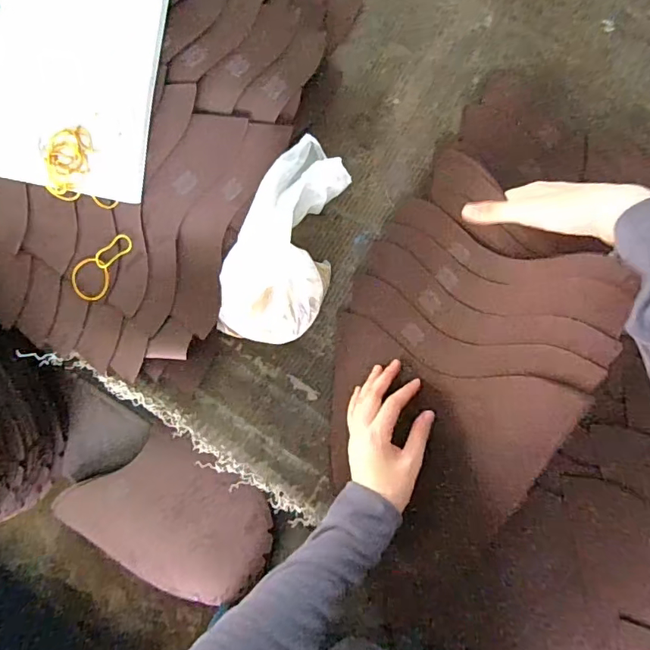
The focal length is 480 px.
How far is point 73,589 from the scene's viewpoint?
135.7cm

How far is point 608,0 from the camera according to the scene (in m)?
0.493

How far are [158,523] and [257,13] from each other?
24.16 inches

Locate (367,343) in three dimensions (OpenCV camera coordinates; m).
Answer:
(0.047, 0.017, 0.560)

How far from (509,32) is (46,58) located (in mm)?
498

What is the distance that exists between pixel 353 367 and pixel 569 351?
224 mm

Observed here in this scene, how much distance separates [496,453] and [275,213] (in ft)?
1.048

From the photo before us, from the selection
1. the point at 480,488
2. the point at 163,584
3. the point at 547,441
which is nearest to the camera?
the point at 547,441

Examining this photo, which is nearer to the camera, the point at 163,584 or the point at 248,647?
the point at 248,647

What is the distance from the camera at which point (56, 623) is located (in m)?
1.287

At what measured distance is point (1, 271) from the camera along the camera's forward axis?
1.732 ft

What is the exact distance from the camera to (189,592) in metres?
0.623

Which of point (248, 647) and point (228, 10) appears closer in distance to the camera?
point (248, 647)

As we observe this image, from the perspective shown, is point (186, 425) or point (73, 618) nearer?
point (186, 425)

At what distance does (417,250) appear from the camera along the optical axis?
1.753 feet

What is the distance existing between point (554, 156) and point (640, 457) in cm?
31.4

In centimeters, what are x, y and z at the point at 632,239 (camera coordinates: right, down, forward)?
(22.0, -6.4, 35.1)

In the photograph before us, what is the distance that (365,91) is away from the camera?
54.2 centimetres

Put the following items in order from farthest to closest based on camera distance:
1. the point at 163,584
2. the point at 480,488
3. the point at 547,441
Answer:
the point at 163,584 → the point at 480,488 → the point at 547,441

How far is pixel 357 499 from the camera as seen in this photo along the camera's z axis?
49.1 centimetres

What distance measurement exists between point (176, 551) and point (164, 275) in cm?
34.2

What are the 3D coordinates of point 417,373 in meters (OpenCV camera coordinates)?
(0.097, 0.048, 0.529)

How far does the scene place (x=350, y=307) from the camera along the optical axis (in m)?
0.574
